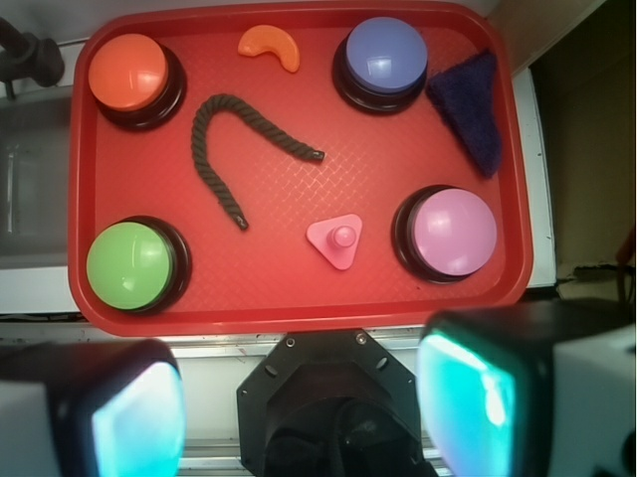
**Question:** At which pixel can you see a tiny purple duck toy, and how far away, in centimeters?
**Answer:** I can't find the tiny purple duck toy in this picture.

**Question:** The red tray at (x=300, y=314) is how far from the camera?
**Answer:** Approximately 28.1 centimeters

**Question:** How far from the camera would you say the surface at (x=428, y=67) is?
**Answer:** Approximately 30.6 centimeters

